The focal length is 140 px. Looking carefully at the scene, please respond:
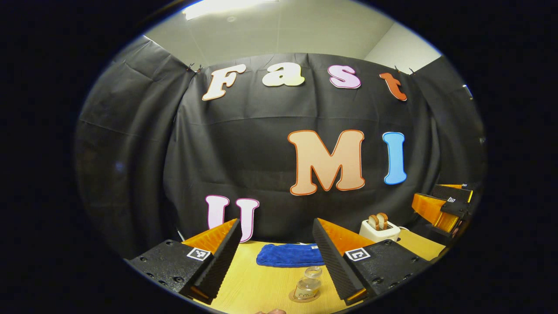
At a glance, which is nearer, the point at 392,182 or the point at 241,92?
the point at 392,182

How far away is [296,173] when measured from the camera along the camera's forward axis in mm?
605

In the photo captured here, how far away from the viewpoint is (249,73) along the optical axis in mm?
677

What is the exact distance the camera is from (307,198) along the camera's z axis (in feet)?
1.950

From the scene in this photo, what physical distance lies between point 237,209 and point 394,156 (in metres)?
0.858

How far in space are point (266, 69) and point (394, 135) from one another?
2.737 feet

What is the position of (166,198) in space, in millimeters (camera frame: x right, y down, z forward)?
(-724, 284, 643)

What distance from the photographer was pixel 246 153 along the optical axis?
2.072ft

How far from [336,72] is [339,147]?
1.770 ft

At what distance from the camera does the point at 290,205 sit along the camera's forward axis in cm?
60.2

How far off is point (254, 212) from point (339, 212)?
410 mm

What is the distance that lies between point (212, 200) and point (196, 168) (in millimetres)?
217

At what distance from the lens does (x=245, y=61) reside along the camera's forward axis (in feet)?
2.275

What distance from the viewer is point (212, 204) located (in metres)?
0.623

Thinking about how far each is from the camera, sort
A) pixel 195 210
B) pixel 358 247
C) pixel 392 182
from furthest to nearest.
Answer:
pixel 195 210 > pixel 392 182 > pixel 358 247

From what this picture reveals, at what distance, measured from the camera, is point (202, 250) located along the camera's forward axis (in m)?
0.065

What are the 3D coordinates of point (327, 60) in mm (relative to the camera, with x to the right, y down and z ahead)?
(309, -720, 646)

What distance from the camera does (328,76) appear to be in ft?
2.076

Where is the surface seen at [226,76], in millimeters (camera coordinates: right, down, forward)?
(-346, -618, 715)

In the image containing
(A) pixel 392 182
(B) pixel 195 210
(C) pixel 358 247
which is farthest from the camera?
(B) pixel 195 210

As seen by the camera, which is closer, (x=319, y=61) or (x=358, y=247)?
(x=358, y=247)

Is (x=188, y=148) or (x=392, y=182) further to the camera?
(x=188, y=148)

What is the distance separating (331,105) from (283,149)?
1.152 feet
